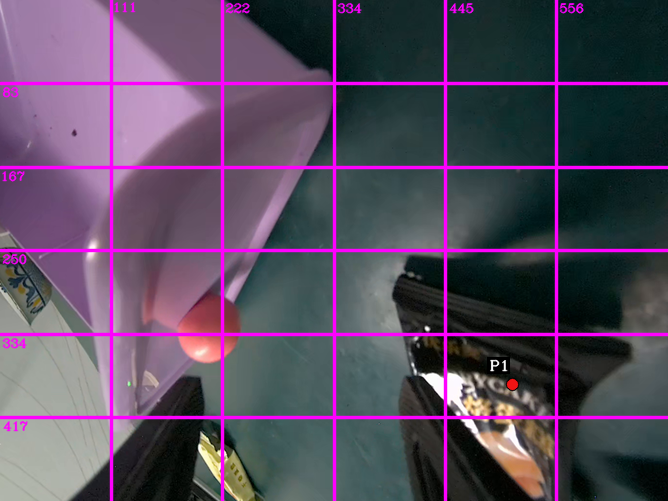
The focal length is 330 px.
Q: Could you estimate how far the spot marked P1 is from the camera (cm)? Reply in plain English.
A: Approximately 9 cm.
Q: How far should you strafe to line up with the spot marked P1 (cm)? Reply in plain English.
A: Looks like 6 cm right.
